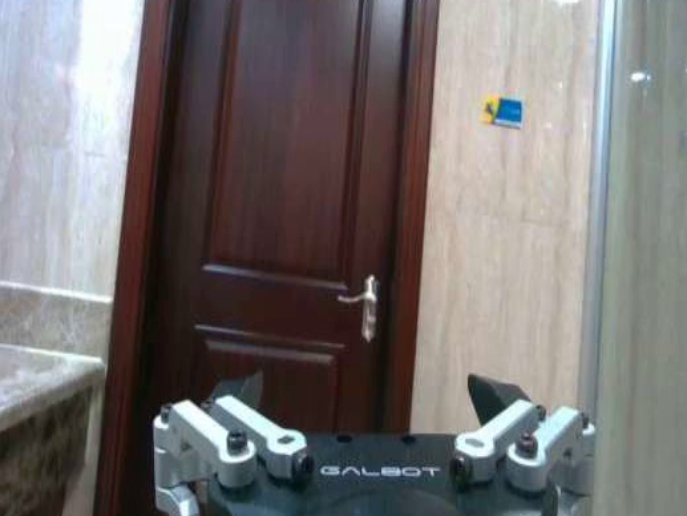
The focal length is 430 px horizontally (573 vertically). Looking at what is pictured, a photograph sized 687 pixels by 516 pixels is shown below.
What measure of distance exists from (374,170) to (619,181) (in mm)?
699

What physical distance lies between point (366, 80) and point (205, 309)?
27.53 inches

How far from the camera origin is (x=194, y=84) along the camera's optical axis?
1.264 m

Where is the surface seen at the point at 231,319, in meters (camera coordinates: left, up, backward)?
(0.318, -0.131, -1.245)

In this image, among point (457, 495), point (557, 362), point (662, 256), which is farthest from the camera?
point (557, 362)

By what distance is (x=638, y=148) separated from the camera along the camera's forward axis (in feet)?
3.800

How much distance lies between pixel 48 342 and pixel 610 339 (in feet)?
4.867

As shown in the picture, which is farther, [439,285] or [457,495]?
[439,285]

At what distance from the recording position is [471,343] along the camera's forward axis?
1.204 metres

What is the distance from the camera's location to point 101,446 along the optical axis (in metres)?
1.097

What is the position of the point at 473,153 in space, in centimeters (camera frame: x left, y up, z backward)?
(-37.8, 22.7, -123.2)

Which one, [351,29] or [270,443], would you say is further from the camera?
[351,29]

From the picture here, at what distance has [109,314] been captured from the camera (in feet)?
3.659

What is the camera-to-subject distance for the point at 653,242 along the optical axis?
106.9 centimetres

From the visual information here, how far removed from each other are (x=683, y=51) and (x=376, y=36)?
0.792 metres

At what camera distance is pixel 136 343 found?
112.4 cm

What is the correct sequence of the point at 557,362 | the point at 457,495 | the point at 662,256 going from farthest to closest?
1. the point at 557,362
2. the point at 662,256
3. the point at 457,495

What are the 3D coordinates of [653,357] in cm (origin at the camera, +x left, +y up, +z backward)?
(-74.1, -17.7, -102.5)

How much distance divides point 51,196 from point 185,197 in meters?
0.334

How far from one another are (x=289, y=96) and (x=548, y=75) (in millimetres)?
772

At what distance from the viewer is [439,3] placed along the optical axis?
1.226m

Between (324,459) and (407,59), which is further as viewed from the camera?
(407,59)

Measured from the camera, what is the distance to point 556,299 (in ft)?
4.041
